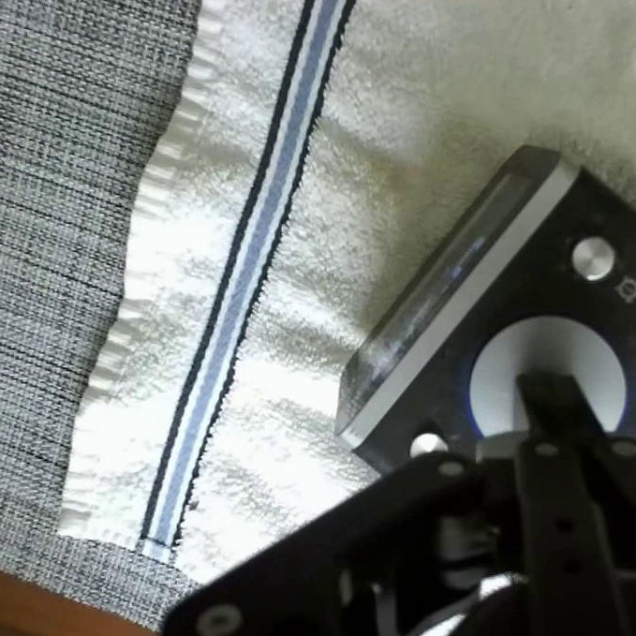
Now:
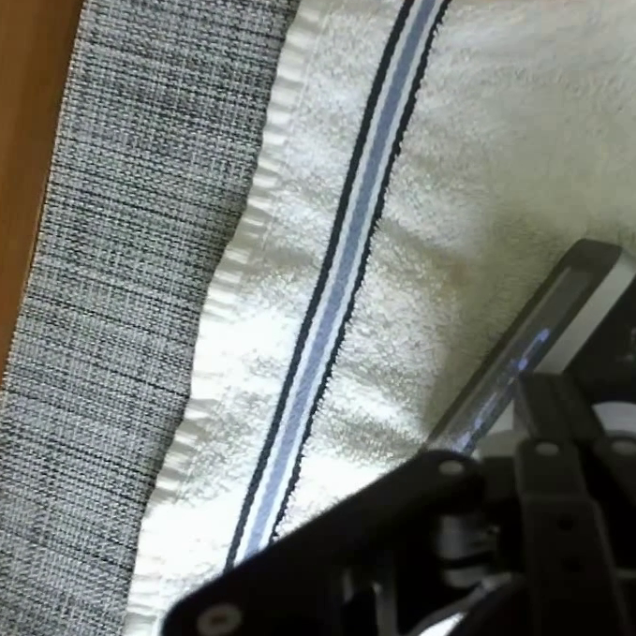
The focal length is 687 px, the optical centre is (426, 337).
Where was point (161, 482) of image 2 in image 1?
[94, 381]
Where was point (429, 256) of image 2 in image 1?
[368, 158]
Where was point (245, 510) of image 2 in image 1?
[179, 410]
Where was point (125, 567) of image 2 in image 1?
[60, 464]
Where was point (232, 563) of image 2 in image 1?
[167, 463]
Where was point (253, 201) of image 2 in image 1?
[187, 93]
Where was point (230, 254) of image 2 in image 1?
[163, 148]
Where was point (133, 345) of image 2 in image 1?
[64, 241]
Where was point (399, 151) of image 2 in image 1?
[340, 44]
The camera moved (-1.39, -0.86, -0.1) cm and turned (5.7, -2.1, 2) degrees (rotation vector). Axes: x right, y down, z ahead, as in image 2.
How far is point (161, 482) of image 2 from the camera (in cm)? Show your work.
In image 1: (94, 381)
Lens distortion: small
With the camera's turn undone = (94, 381) rotated by (-5.7, 2.1, -2) degrees = (124, 460)
Disparity in x = 124 − 161 = -37 px
Pixels from centre = 124 − 426 = -302 px
Depth = (focal length × move right − pixels from centre × move ahead) / disparity = (687 × (-1.39) − (-302) × (-0.1)) / (-37) = (-954.93 − 30.2) / (-37) = -985.13 / (-37) = 26.6 cm
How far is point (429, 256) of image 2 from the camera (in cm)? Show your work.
In image 1: (368, 158)
Lens distortion: small
With the camera's turn undone = (368, 158) rotated by (-5.7, 2.1, -2) degrees = (389, 231)
Disparity in x = 389 − 429 = -40 px
Pixels from centre = 389 − 426 = -37 px
Depth = (focal length × move right − pixels from centre × move ahead) / disparity = (687 × (-1.39) − (-37) × (-0.1)) / (-40) = (-954.93 − 3.7) / (-40) = -958.63 / (-40) = 24.0 cm
